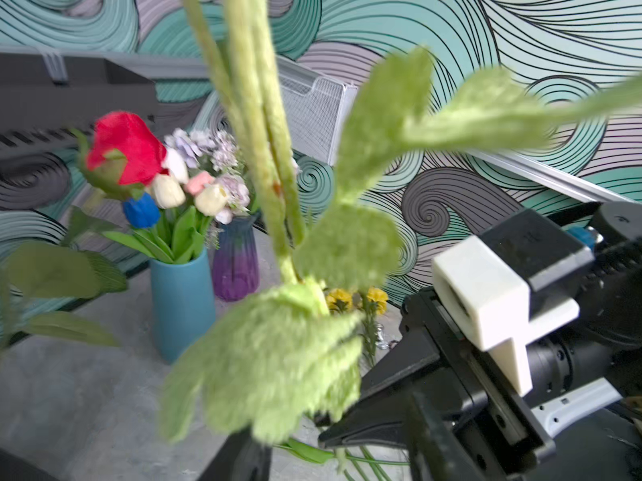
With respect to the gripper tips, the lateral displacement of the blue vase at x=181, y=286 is 0.23m to the left.
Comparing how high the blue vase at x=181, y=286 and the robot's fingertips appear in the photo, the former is higher.
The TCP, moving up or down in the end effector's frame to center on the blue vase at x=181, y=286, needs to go 0.14m down.
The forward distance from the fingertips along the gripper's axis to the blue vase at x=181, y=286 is 0.26m.
